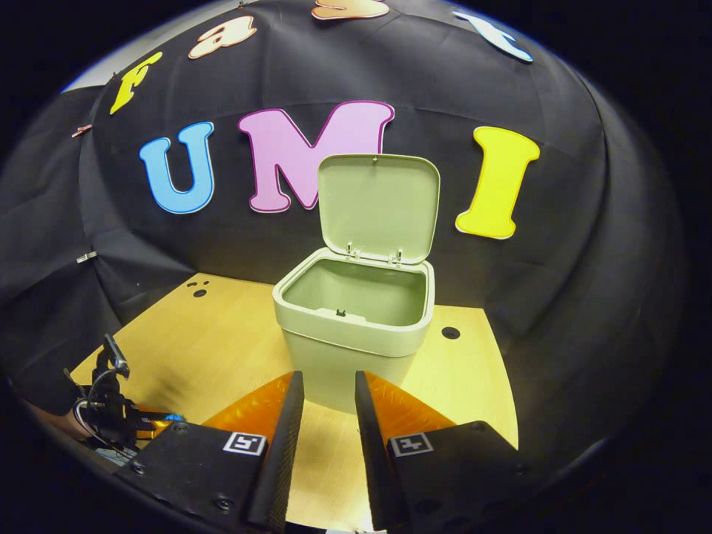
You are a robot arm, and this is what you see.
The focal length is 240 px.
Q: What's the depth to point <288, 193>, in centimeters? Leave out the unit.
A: 52.2
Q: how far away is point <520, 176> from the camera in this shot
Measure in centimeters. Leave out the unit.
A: 38.8
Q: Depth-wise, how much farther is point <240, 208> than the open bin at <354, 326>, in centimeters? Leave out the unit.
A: 32.9
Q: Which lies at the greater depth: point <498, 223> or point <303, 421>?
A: point <498, 223>
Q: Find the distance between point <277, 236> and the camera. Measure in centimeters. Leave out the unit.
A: 61.2
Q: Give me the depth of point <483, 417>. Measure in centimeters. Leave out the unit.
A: 33.0
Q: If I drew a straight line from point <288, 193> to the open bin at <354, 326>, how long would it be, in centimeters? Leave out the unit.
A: 41.8
